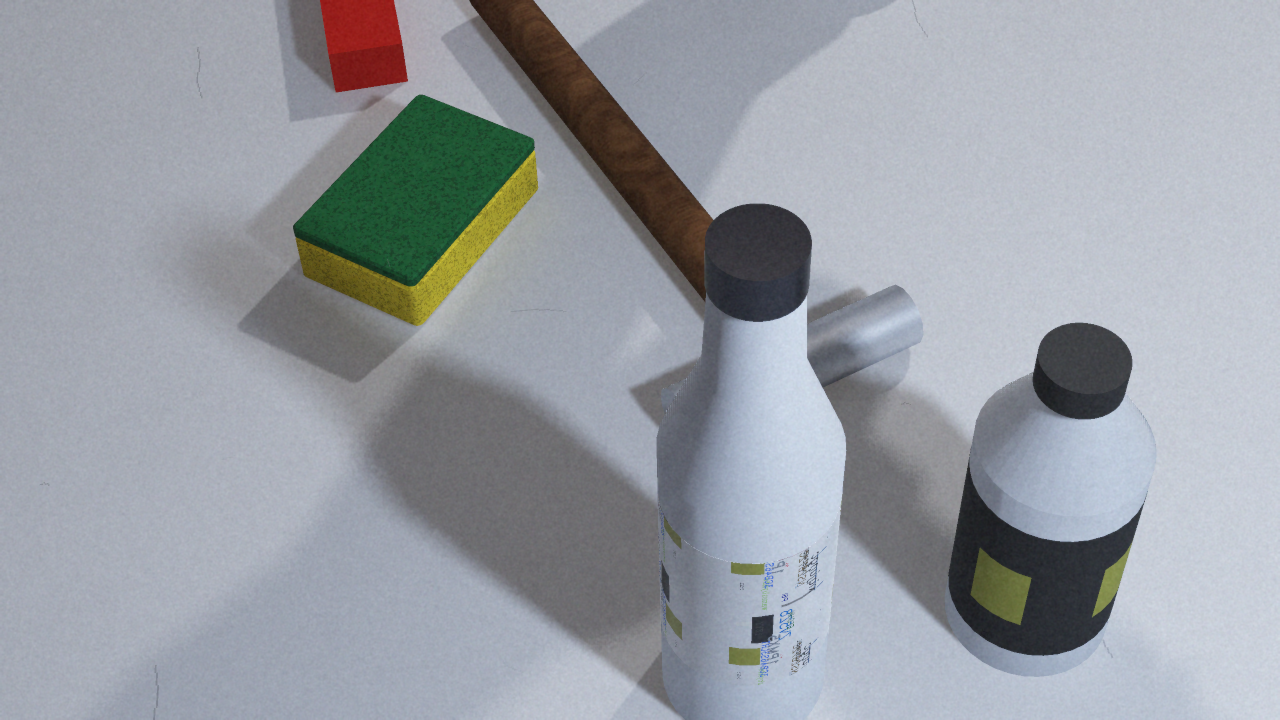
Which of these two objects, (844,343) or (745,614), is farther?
(844,343)

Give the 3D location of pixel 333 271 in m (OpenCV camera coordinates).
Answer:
(-0.132, -0.038, 0.834)

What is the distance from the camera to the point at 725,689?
2.214ft

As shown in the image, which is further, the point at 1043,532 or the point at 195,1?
the point at 195,1

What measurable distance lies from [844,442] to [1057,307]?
252 millimetres

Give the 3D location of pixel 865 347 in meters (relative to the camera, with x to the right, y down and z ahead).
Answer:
(0.092, -0.005, 0.793)

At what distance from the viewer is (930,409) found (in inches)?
31.40

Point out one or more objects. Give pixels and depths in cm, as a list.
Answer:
- bottle (749, 487): 58.9 cm

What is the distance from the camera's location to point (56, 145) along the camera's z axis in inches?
35.82

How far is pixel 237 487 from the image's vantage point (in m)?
0.780

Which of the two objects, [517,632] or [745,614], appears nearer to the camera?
[745,614]

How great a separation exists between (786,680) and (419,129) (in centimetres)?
32.3

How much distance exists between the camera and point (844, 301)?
83.7cm

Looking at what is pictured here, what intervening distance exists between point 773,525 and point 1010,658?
0.157m

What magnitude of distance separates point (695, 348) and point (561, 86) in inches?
6.03

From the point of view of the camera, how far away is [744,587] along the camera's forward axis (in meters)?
0.624

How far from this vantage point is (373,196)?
33.02 inches

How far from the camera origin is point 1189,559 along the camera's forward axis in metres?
0.748
